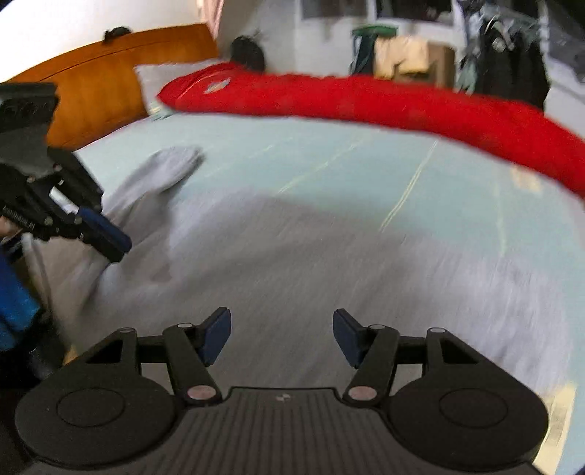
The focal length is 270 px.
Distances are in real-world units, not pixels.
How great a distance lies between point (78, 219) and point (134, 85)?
1533 millimetres

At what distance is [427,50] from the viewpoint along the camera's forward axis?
1.251m

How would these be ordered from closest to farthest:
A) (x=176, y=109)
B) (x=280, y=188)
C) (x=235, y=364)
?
(x=235, y=364)
(x=280, y=188)
(x=176, y=109)

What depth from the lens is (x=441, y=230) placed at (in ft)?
1.103

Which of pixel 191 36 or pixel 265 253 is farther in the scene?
pixel 191 36

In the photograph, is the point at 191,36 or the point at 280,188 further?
the point at 191,36

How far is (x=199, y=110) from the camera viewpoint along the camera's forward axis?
3.249ft

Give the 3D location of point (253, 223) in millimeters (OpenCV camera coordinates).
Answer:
(-49, -40, 348)

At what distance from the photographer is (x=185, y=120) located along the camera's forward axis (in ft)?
3.119

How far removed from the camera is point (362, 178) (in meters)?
0.447

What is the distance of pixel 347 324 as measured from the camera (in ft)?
0.368

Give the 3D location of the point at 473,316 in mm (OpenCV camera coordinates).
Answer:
(171, 59, 210)

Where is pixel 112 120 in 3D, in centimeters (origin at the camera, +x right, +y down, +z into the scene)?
(-98.1, -73.3, 113.0)

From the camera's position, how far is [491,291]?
23.0cm

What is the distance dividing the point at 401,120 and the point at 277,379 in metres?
0.690

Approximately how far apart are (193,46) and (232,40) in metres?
0.583

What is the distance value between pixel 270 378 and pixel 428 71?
6.471 ft

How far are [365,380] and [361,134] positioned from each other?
674 millimetres

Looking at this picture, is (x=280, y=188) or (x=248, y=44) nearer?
(x=280, y=188)

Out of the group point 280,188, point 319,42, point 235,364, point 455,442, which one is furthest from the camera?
point 319,42

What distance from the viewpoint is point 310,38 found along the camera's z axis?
217.1 cm

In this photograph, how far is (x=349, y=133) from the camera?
24.95 inches

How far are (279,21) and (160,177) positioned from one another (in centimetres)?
262.6
